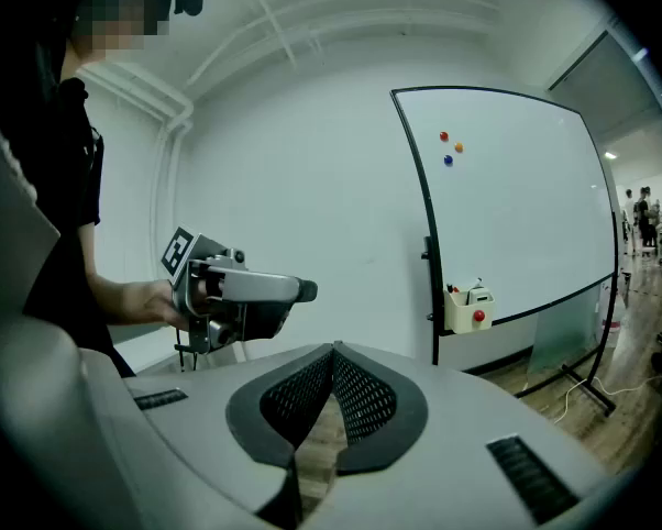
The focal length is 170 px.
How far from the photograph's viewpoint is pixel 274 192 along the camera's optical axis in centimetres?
101.2

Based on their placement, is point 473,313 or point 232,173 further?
point 232,173

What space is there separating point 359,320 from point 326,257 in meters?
0.43

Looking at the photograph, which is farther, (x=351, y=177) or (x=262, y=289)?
(x=351, y=177)

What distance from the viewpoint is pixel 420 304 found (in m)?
0.90

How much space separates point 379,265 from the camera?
3.041ft

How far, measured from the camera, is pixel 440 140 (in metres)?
0.35

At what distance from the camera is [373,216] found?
90.7 centimetres

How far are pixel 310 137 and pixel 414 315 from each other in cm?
130.7

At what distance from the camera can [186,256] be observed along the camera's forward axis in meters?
0.16

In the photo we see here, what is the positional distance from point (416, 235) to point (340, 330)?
0.72 metres

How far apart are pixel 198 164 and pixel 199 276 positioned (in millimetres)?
1749

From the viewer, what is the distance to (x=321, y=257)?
98.7 centimetres

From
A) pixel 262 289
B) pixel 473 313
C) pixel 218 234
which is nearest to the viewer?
pixel 262 289

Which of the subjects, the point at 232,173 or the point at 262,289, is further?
the point at 232,173

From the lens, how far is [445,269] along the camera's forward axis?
385 mm

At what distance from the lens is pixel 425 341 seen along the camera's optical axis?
90.9cm

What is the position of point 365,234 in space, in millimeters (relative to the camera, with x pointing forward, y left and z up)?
(925, -198, 172)

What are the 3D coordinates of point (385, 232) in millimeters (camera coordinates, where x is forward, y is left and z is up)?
(904, -309, 183)

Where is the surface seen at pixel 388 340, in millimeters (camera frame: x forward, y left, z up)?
(948, -352, -466)

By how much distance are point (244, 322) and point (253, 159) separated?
1.27 metres

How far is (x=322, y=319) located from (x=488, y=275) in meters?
0.87

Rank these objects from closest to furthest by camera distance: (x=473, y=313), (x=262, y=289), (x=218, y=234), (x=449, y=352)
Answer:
(x=262, y=289)
(x=473, y=313)
(x=449, y=352)
(x=218, y=234)
